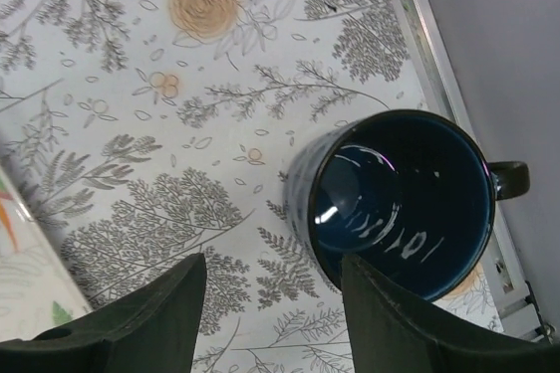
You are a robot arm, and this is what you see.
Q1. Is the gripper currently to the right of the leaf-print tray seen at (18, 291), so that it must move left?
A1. yep

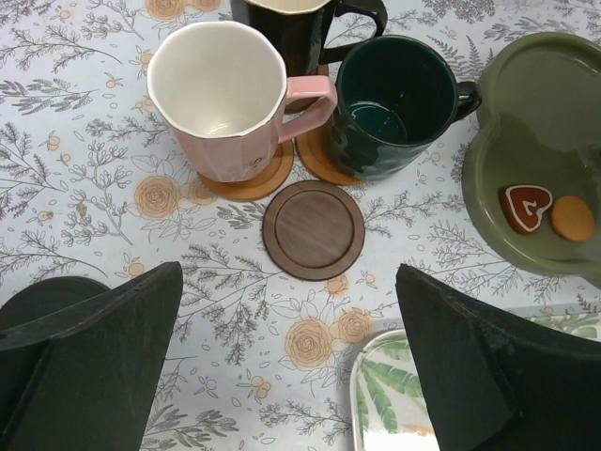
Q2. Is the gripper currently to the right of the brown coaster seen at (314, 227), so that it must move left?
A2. nope

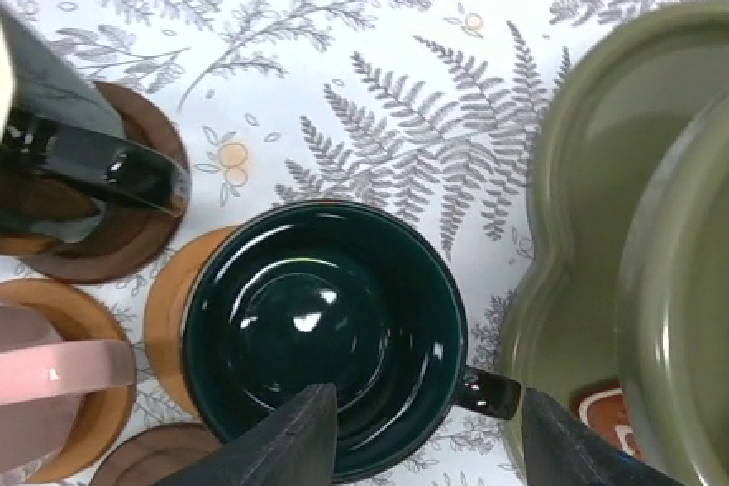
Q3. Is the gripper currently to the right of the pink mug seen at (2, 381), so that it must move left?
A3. yep

